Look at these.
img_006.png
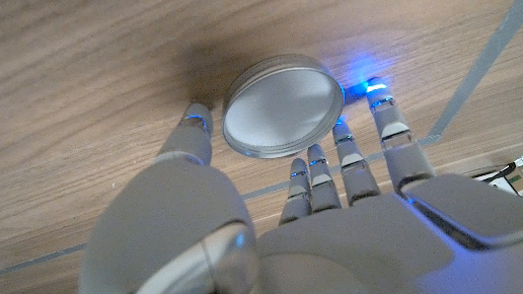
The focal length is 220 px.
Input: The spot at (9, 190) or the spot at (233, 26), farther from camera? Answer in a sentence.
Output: The spot at (9, 190), it's more distant.
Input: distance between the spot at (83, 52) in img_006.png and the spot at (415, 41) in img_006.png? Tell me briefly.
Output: Best guess: 174 millimeters.
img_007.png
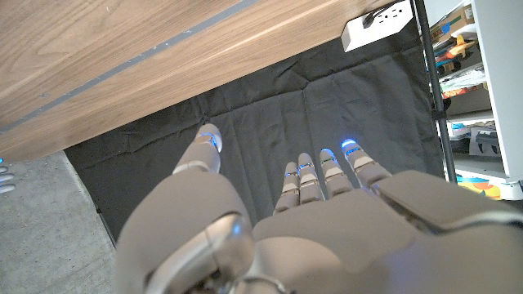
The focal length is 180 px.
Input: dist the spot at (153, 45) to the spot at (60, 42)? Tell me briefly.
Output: Close to 121 millimeters.
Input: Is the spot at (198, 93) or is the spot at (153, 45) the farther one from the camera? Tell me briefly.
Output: The spot at (198, 93), by depth.
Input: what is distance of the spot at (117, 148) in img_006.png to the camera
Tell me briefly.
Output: Close to 156 millimeters.
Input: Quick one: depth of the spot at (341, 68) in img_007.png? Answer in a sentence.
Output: I'd say 619 millimeters.
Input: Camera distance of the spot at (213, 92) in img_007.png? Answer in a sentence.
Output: The spot at (213, 92) in img_007.png sits about 691 millimeters away.
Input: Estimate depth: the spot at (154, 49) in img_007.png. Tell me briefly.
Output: About 331 millimeters from the camera.
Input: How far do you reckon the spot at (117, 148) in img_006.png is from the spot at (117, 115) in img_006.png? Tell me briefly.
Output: Close to 32 millimeters.
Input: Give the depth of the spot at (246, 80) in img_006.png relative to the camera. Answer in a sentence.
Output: It's about 124 millimeters away.
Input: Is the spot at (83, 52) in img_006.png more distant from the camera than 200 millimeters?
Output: No.
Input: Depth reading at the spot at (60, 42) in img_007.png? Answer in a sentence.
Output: Its depth is about 269 millimeters.
